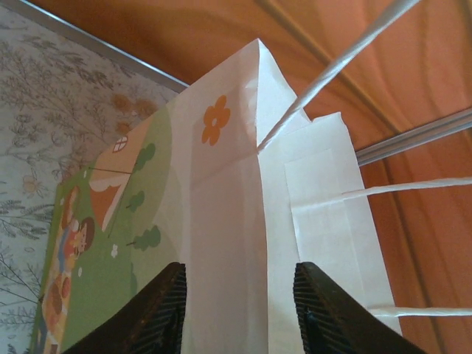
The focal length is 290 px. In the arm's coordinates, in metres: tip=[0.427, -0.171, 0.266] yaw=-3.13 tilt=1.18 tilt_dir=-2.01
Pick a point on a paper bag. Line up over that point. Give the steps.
Paper bag: at (184, 191)
Where the gripper would land: (46, 312)
Error right in the picture ≈ 0.002 m
Error up in the picture ≈ 0.046 m
Picture right, in the arm's axes = (cos(yaw), sin(yaw)) = (cos(-3.13), sin(-3.13)) = (-1.000, -0.012)
Picture up, in the arm's axes = (-sin(yaw), cos(yaw)) = (0.012, -1.000)
Move = error right · picture right + error up · picture up = 0.002 · (-1.000, -0.012) + 0.046 · (0.012, -1.000) = (-0.001, -0.046) m
Target = tip + move = (0.427, -0.171) + (-0.001, -0.046) = (0.426, -0.217) m
Length of the move = √((-0.001)² + (-0.046)²) = 0.046 m
Lined up already (within 0.02 m)? 0.046 ≥ 0.02, so no
